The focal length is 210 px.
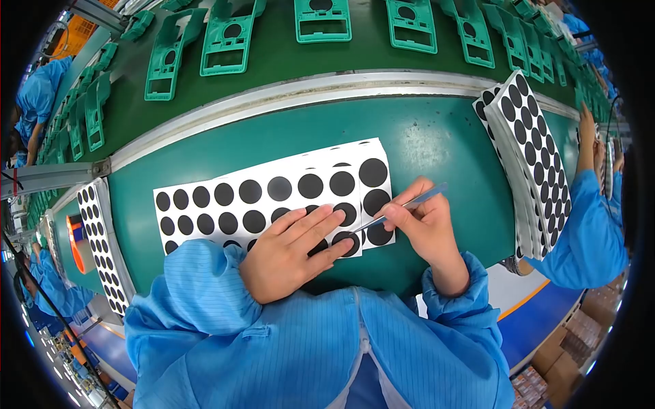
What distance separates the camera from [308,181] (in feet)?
0.808

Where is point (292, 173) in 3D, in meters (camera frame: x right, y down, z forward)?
(-0.030, -0.034, 0.246)

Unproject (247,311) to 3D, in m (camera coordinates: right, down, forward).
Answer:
(-0.072, 0.112, 0.184)

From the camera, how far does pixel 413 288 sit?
29.5cm

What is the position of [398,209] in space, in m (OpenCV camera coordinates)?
(0.083, 0.008, 0.206)

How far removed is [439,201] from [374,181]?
0.083m

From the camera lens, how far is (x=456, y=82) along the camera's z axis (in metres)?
0.239

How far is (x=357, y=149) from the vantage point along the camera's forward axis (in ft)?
0.812

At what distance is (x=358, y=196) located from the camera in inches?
9.89

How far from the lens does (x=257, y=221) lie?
0.832ft

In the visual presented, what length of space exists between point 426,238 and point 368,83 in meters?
0.208

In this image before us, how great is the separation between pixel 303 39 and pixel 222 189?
0.784 feet

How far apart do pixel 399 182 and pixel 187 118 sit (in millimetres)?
321

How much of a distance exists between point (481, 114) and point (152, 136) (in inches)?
21.38

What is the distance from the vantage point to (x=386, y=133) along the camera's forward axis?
0.252 metres

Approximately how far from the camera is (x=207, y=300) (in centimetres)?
18.3

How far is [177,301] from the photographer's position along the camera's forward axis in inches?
7.09

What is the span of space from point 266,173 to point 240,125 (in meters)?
0.080
